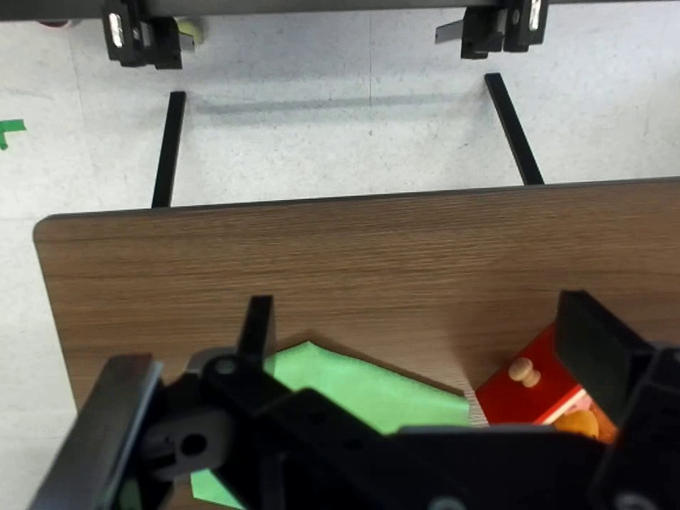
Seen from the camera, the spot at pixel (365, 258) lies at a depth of 48.8cm.
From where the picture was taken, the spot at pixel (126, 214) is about 46.4cm away.
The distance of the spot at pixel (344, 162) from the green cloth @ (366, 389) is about 71.1cm.
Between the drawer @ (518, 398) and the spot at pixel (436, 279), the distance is 13.5cm.
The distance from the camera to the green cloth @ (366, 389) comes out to 53.4cm.
